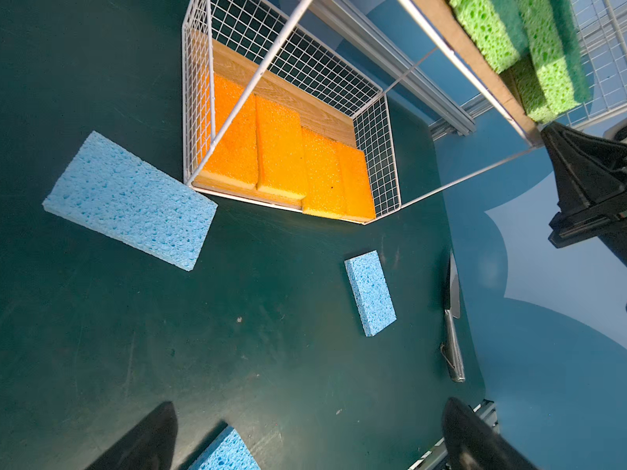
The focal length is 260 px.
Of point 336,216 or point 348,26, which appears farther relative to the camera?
point 348,26

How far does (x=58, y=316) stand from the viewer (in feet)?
0.649

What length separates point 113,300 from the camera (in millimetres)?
222

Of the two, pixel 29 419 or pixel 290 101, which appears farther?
pixel 290 101

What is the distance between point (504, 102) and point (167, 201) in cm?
29.9

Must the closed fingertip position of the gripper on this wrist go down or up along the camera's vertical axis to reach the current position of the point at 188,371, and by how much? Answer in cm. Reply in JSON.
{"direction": "down", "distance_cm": 6.6}

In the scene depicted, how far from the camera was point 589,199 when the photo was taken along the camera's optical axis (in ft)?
0.753

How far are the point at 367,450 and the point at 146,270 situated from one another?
1.201ft

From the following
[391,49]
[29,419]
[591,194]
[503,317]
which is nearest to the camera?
[29,419]

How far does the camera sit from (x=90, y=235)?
0.224 m

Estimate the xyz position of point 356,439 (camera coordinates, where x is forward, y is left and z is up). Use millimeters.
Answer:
(352, -59, -267)

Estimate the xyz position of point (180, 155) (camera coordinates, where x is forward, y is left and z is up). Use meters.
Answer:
(0.290, 0.144, 0.080)

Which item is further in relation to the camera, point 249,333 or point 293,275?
point 293,275

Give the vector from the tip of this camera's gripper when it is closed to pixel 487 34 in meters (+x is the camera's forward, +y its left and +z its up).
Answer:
(0.073, -0.104, 0.167)

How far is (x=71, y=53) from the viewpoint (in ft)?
0.814

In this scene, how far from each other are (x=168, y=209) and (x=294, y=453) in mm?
287

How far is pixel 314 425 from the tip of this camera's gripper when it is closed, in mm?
279

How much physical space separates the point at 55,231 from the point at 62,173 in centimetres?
4.7

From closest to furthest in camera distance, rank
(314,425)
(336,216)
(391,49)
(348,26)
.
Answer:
(314,425)
(336,216)
(348,26)
(391,49)

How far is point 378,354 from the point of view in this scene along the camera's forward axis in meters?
0.420

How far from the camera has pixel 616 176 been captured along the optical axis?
229 mm

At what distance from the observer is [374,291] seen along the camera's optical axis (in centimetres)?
42.5

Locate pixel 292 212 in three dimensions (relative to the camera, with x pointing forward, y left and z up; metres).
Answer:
(0.370, 0.030, 0.028)

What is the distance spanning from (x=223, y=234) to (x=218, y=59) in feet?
0.698

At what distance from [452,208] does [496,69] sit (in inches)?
23.97

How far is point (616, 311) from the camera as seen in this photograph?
1.707 feet

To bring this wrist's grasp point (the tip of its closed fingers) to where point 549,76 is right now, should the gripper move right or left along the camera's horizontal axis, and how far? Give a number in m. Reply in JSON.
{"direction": "right", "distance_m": 0.168}
